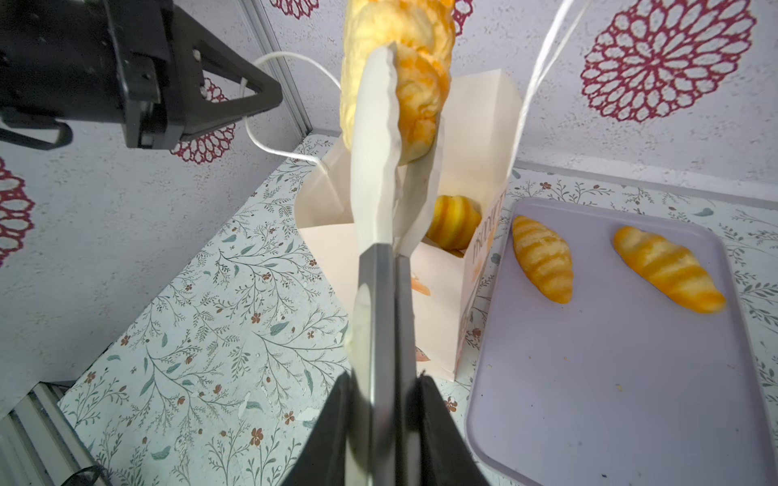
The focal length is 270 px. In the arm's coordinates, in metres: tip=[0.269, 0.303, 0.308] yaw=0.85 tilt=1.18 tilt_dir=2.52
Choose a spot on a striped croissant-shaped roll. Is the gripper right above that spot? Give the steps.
Striped croissant-shaped roll: pixel (541, 250)
Where the gripper would land: (383, 392)
Offset right in the image ≈ 0.169 m
Offset up in the image ≈ 0.207 m
Image right, in the arm's axes = (cos(yaw), sin(yaw)) = (cos(0.85), sin(0.85)) = (0.660, 0.751)
Image up, in the arm's axes = (-sin(yaw), cos(yaw)) = (-0.751, 0.660)
Move = offset right · image right + offset up · image up = 0.169 · (0.660, 0.751) + 0.207 · (-0.751, 0.660) = (-0.044, 0.264) m
Goal = tip + move = (0.269, 0.303) + (-0.044, 0.264) = (0.225, 0.567) m
Length of the move = √((-0.044)² + 0.264²) = 0.268 m
Lined up (within 0.02 m)? 0.268 ≥ 0.02, so no
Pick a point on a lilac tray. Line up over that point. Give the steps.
Lilac tray: pixel (617, 393)
Where the gripper would land: (383, 392)
Offset right in the image ≈ 0.203 m
Offset up in the image ≈ 0.048 m
Image right, in the arm's axes = (cos(yaw), sin(yaw)) = (cos(0.85), sin(0.85)) = (0.660, 0.751)
Image up, in the arm's axes = (-sin(yaw), cos(yaw)) = (-0.751, 0.660)
Move = offset right · image right + offset up · image up = 0.203 · (0.660, 0.751) + 0.048 · (-0.751, 0.660) = (0.098, 0.184) m
Goal = tip + move = (0.269, 0.303) + (0.098, 0.184) = (0.367, 0.487) m
Length of the move = √(0.098² + 0.184²) = 0.208 m
Lined up before the move (within 0.02 m)? 0.208 ≥ 0.02, so no
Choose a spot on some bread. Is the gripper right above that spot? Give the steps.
Bread: pixel (663, 262)
Where the gripper would land: (383, 392)
Offset right in the image ≈ 0.309 m
Offset up in the image ≈ 0.177 m
Image right, in the arm's axes = (cos(yaw), sin(yaw)) = (cos(0.85), sin(0.85)) = (0.660, 0.751)
Image up, in the arm's axes = (-sin(yaw), cos(yaw)) = (-0.751, 0.660)
Move = offset right · image right + offset up · image up = 0.309 · (0.660, 0.751) + 0.177 · (-0.751, 0.660) = (0.071, 0.349) m
Goal = tip + move = (0.269, 0.303) + (0.071, 0.349) = (0.340, 0.652) m
Length of the move = √(0.071² + 0.349²) = 0.356 m
Lined up (within 0.02 m)? 0.356 ≥ 0.02, so no
